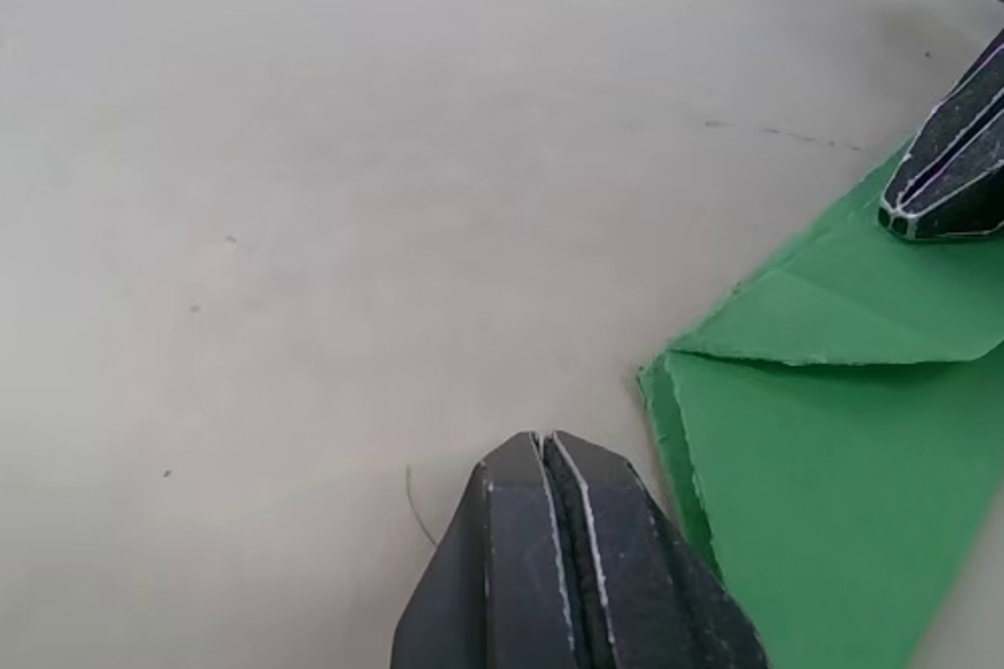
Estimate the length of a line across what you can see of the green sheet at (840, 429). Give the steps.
Real size ~ 4.6 cm
Opposite edges: (670, 343), (986, 503)
Size in pixels = sqrt((986 - 670)**2 + (503 - 343)**2) = 354 px
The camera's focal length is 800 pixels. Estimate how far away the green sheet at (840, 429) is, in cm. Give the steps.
Depth = focal length * real size / size in pixels = 800 * 4.6 / 354 = 10.4 cm
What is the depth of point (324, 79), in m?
0.15
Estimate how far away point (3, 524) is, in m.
0.09
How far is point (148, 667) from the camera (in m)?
0.09
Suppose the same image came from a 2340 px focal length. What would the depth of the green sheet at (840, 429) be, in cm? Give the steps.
Depth = focal length * real size / size in pixels = 2340 * 4.6 / 354 = 30.4 cm
